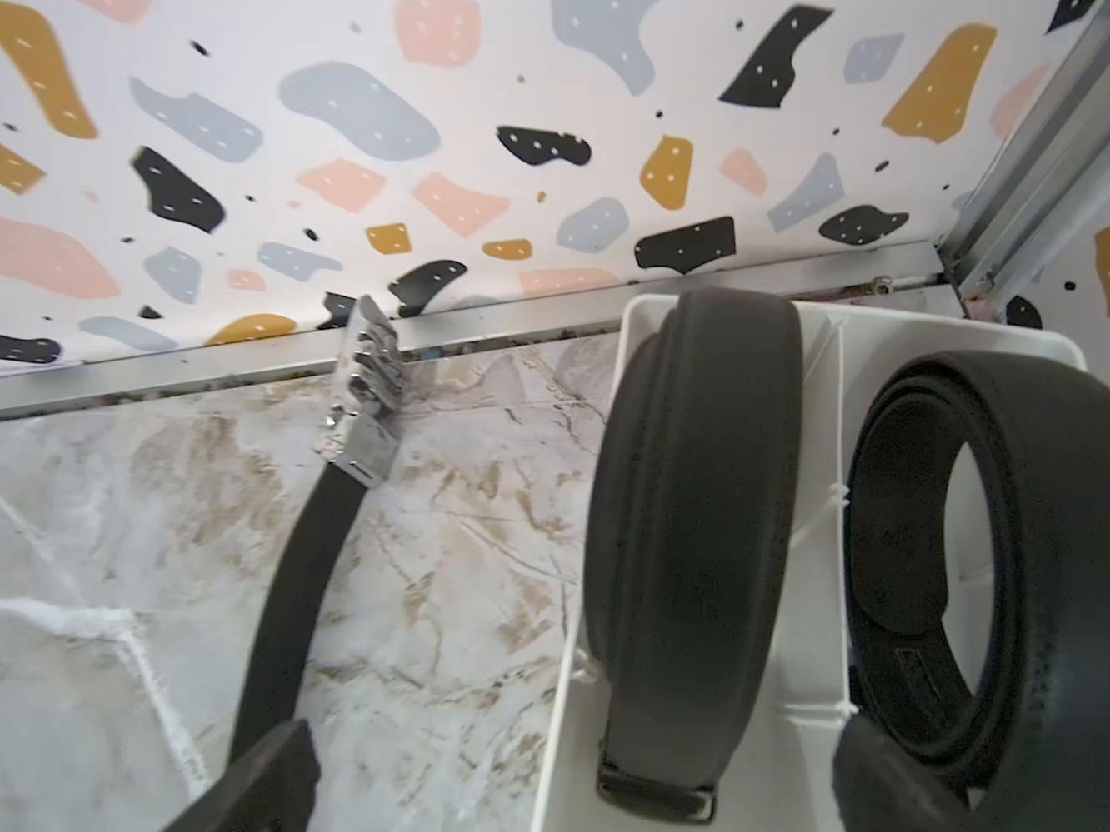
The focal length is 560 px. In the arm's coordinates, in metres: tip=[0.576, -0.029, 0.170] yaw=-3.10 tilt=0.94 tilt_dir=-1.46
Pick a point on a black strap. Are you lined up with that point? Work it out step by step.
Black strap: pixel (279, 650)
Where the gripper would land if lowered vertically: (611, 749)
Offset right in the picture ≈ -0.132 m
Offset up in the picture ≈ 0.032 m
Picture right, in the arm's axes = (cos(yaw), sin(yaw)) = (cos(-3.10), sin(-3.10)) = (-0.999, -0.042)
Picture up, in the arm's axes = (-sin(yaw), cos(yaw)) = (0.042, -0.999)
Move = offset right * picture right + offset up * picture up = -0.132 * (-0.999, -0.042) + 0.032 * (0.042, -0.999) = (0.133, -0.026) m
Target = tip + move = (0.576, -0.029) + (0.133, -0.026) = (0.709, -0.055) m
Distance to move = sqrt(0.133^2 + (-0.026)^2) = 0.136 m
Lined up (within 0.02 m)? 0.136 >= 0.02, so no
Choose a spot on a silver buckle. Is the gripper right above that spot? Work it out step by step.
Silver buckle: pixel (357, 442)
Where the gripper would land if lowered vertically: (611, 749)
Offset right in the picture ≈ -0.109 m
Offset up in the picture ≈ 0.113 m
Picture right, in the arm's axes = (cos(yaw), sin(yaw)) = (cos(-3.10), sin(-3.10)) = (-0.999, -0.042)
Picture up, in the arm's axes = (-sin(yaw), cos(yaw)) = (0.042, -0.999)
Move = offset right * picture right + offset up * picture up = -0.109 * (-0.999, -0.042) + 0.113 * (0.042, -0.999) = (0.114, -0.108) m
Target = tip + move = (0.576, -0.029) + (0.114, -0.108) = (0.690, -0.137) m
Distance to move = sqrt(0.114^2 + (-0.108)^2) = 0.157 m
Lined up (within 0.02 m)? 0.157 >= 0.02, so no
